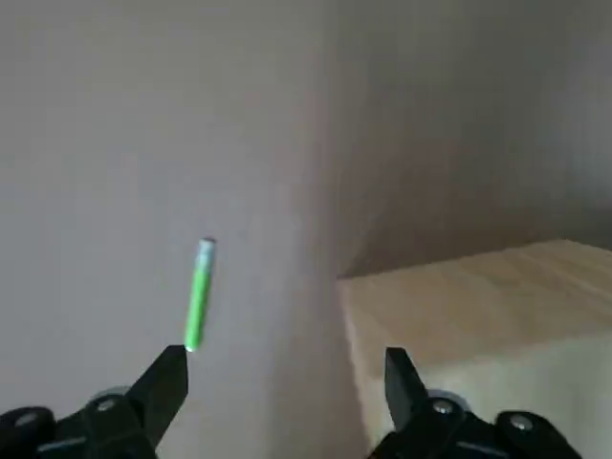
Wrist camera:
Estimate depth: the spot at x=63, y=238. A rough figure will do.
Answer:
404 millimeters.
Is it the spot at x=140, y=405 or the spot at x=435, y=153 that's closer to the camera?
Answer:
The spot at x=140, y=405.
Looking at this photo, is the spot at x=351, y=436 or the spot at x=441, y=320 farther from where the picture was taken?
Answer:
The spot at x=351, y=436.
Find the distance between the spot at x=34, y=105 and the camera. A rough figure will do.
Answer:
383 millimeters.
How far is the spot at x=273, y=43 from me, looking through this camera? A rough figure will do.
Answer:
375 millimeters.
